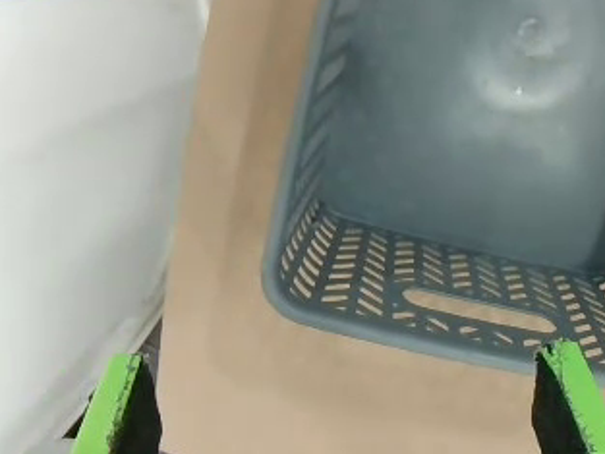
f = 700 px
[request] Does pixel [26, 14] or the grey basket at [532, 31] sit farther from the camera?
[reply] pixel [26, 14]
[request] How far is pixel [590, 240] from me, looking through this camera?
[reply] 42.0 centimetres
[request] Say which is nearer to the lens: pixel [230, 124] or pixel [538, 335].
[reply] pixel [538, 335]
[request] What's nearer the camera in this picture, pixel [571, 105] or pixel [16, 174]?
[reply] pixel [571, 105]
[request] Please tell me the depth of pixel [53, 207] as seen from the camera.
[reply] 77.7 centimetres
